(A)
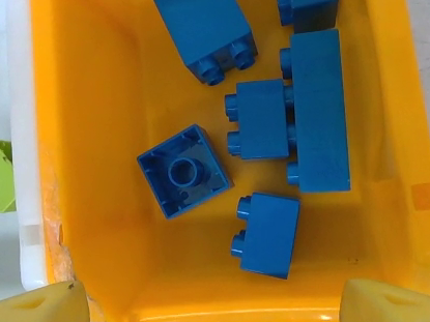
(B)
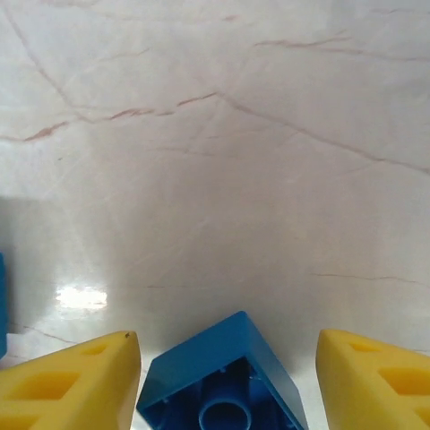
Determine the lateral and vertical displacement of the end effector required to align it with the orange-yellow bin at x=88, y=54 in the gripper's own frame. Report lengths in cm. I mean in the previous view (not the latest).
left by 4.8 centimeters, then up by 3.5 centimeters

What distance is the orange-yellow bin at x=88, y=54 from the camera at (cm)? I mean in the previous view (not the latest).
16.0 centimeters

